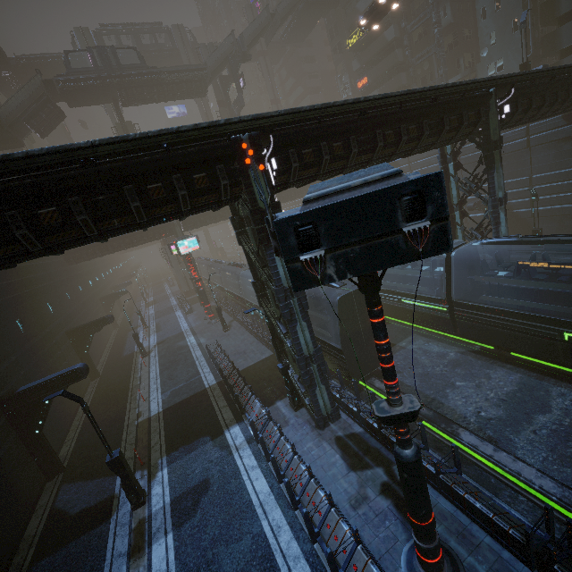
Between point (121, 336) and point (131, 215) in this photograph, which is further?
point (121, 336)

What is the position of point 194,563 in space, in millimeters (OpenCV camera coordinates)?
(-2843, 8612, 8875)

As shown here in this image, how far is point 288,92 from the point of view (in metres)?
68.8

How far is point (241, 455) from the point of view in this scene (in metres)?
12.4

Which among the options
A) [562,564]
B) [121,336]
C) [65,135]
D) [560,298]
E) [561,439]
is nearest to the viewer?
[562,564]

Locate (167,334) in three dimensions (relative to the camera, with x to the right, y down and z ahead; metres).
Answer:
(-13.13, 5.40, 31.70)

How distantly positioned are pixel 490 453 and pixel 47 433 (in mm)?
21844

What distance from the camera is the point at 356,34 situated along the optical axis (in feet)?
147

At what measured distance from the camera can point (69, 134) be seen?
66.9m

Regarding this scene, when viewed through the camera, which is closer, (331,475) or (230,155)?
(230,155)

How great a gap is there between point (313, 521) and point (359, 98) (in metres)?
13.6

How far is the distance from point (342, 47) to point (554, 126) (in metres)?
41.7

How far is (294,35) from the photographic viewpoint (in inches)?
2074

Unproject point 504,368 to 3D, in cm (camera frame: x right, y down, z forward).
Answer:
(1090, 412, 1427)

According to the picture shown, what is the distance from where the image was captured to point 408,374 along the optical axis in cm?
1592

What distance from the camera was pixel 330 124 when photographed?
10141mm

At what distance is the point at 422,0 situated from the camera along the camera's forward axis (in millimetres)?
38219

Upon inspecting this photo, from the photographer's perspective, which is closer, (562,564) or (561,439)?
(562,564)

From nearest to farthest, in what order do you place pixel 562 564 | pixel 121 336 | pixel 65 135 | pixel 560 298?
1. pixel 562 564
2. pixel 560 298
3. pixel 121 336
4. pixel 65 135

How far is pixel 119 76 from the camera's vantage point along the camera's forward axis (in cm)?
3509

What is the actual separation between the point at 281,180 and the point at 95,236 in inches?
242

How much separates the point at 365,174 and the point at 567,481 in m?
11.9

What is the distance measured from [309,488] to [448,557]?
3999mm
